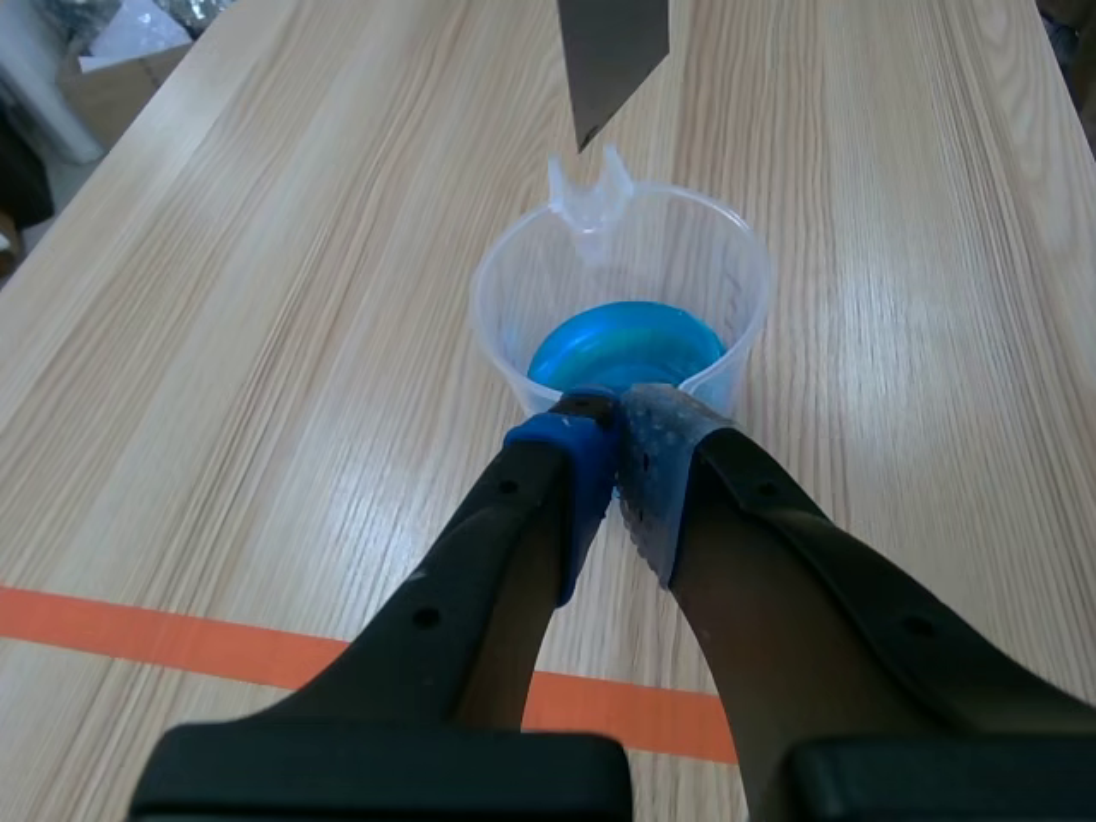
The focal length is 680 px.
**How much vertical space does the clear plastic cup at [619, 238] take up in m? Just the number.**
0.087

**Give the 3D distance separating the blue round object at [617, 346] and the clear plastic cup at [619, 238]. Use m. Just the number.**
0.042

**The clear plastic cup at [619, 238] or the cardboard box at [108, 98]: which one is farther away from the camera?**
cardboard box

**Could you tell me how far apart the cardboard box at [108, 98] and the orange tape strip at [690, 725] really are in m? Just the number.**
2.216

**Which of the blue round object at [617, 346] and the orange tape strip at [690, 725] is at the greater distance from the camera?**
blue round object

